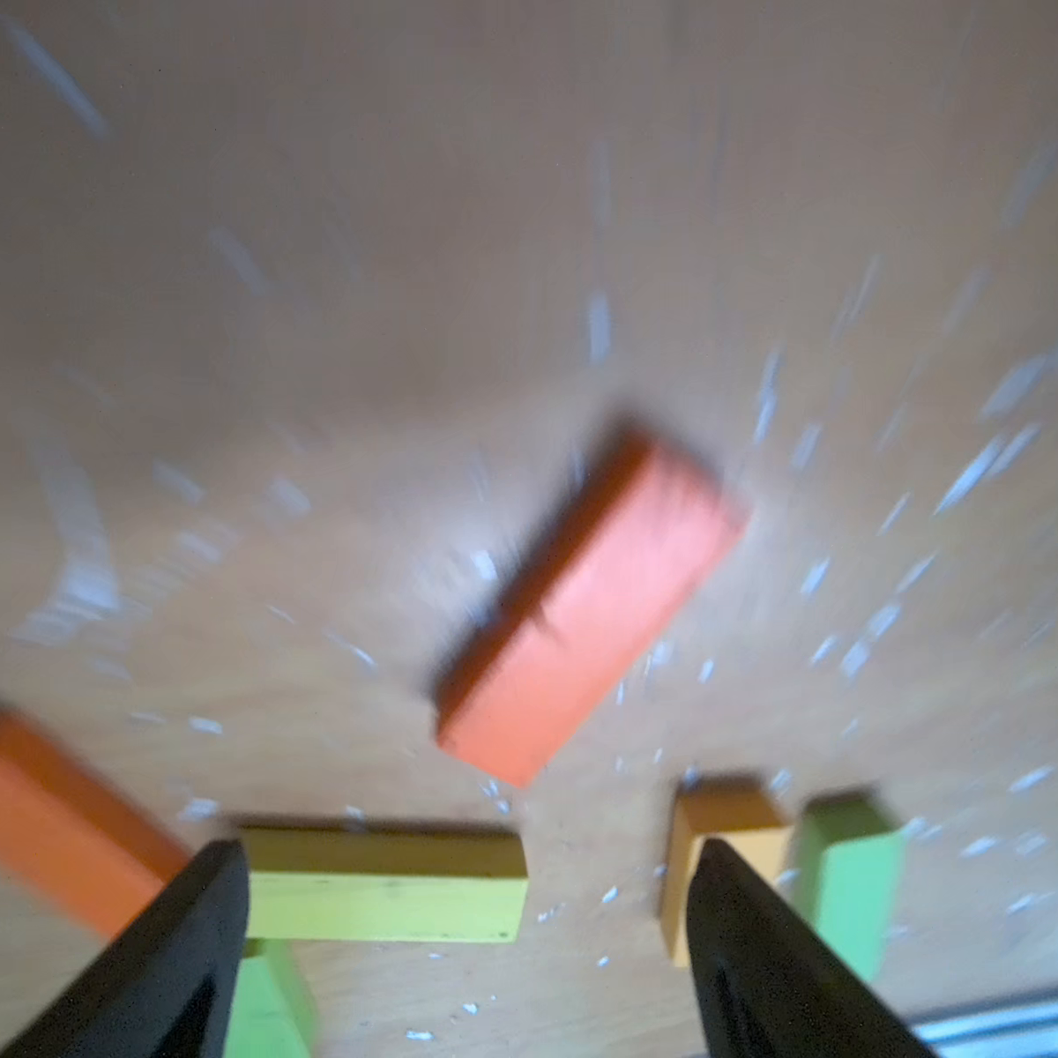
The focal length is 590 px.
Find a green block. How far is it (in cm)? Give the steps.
Position in the image: (849, 831)
Endpoints: (796, 879), (894, 891)
Size in pixels = √((894 − 796)² + (891 − 879)²) = 99 px
Real size ≈ 3.0 cm
Distance = focal length × real size / size in pixels = 590 × 3.0 / 99 = 17.9 cm
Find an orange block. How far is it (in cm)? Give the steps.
Position in the image: (649, 531)
Endpoints: (468, 762), (698, 465)
Size in pixels = √((698 − 468)² + (762 − 465)²) = 376 px
Real size ≈ 8.8 cm
Distance = focal length × real size / size in pixels = 590 × 8.8 / 376 = 13.8 cm
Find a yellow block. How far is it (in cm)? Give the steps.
Position in the image: (338, 883)
Endpoints: (382, 940), (384, 833)
Size in pixels = √((384 − 382)² + (940 − 833)²) = 107 px
Real size ≈ 3.3 cm
Distance = focal length × real size / size in pixels = 590 × 3.3 / 107 = 18.2 cm
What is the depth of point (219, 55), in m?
0.100
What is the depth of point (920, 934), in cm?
22.5
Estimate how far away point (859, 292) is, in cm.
12.3
